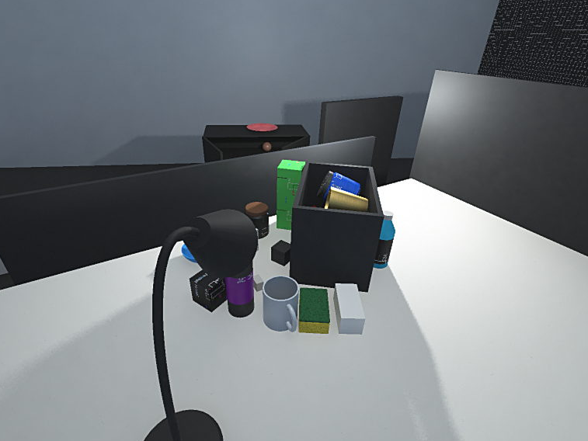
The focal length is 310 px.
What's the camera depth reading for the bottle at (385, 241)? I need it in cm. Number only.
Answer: 82.4
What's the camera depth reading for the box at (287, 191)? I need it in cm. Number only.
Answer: 95.4
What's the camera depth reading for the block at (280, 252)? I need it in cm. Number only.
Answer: 84.7
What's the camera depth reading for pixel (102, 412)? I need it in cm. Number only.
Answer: 51.9
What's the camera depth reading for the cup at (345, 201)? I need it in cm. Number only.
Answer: 77.5
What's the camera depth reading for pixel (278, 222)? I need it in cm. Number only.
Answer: 101.6
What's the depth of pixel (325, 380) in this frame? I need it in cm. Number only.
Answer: 58.4
